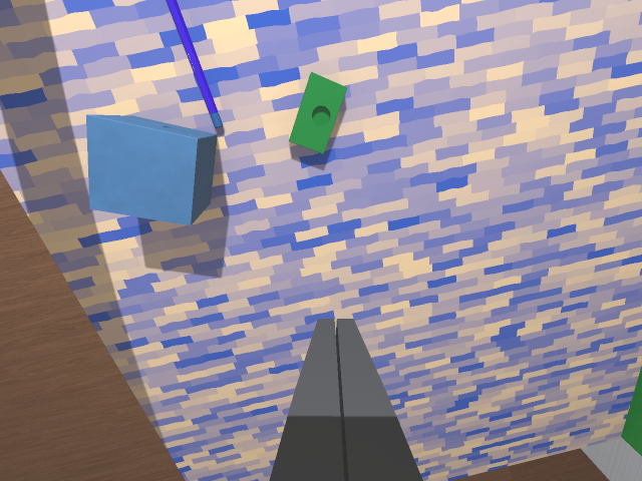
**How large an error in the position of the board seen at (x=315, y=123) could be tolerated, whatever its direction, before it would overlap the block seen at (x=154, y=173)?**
77 millimetres.

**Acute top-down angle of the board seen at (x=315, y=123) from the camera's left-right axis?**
69°.

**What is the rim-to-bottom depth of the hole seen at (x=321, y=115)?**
6 millimetres.

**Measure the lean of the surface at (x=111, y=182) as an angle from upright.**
90°.

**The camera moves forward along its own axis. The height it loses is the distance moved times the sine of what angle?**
67°.

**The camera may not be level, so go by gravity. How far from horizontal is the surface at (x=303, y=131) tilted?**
0°.

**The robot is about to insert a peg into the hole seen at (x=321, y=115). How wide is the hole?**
20 millimetres.

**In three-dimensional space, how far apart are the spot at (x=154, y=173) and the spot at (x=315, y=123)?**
164 millimetres.

